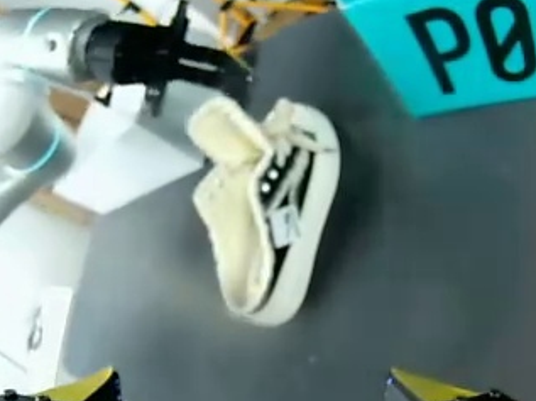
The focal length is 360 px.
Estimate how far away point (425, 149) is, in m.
0.319
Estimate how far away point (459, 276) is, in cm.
26.0
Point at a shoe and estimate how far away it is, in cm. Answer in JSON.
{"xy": [262, 200], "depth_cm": 32.3}
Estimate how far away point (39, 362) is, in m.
1.208
